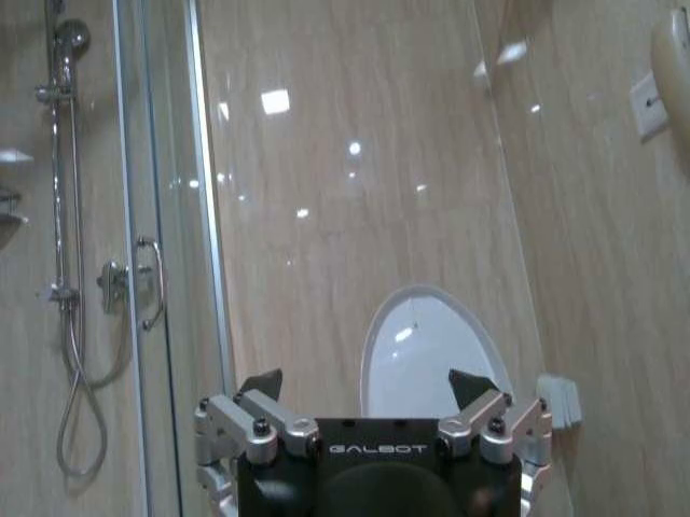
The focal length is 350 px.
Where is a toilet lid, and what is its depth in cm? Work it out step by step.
Location: (423, 334)
Edge pixels: (364, 351), (497, 351)
Size in pixels = 497 - 364 = 133 px
Real size ≈ 34.8 cm
Distance = focal length × real size / size in pixels = 350 × 34.8 / 133 = 91.6 cm
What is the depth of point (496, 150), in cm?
132.1
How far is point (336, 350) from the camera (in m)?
1.194
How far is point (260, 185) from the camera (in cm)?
126.9
